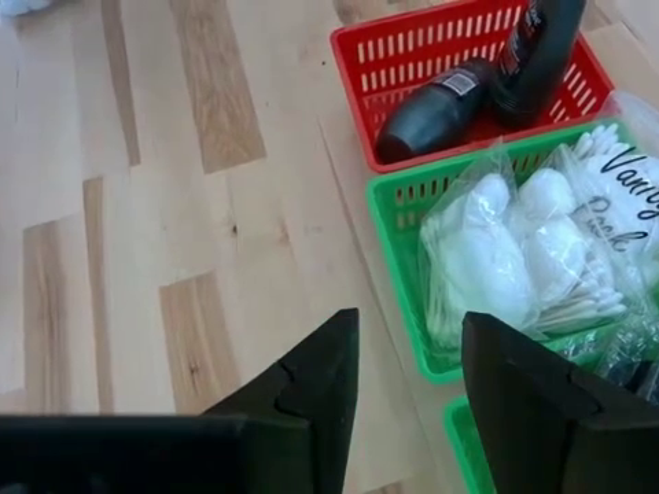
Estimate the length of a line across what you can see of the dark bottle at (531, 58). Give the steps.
True span ≈ 3.9 cm
Edge pixels: (503, 49), (565, 69)
Span in the image = sqrt((565 - 503)^2 + (69 - 49)^2) = 65 px
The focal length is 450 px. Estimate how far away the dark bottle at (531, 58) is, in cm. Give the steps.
Distance = focal length * true span / span in the image = 450 * 3.9 / 65 = 27.0 cm
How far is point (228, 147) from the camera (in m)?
0.327
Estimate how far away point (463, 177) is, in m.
0.250
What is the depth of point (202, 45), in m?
0.366
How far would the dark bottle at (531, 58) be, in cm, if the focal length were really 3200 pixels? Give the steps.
Distance = focal length * true span / span in the image = 3200 * 3.9 / 65 = 192.0 cm
